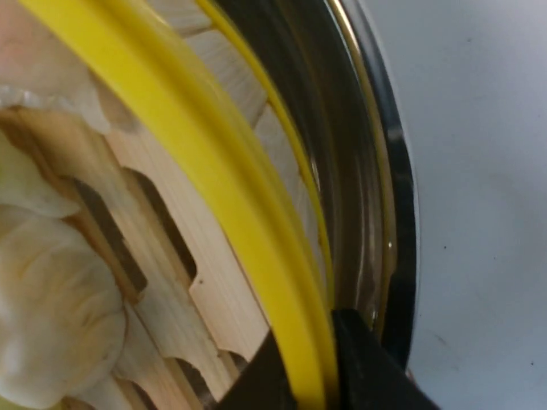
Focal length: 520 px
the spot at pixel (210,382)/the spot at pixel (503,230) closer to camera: spot at pixel (210,382)
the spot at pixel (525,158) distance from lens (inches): 8
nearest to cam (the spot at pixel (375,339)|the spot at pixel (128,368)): spot at pixel (375,339)
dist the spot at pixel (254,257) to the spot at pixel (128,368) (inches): 3
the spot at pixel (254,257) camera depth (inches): 3
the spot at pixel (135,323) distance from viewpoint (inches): 5
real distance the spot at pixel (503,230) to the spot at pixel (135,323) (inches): 6
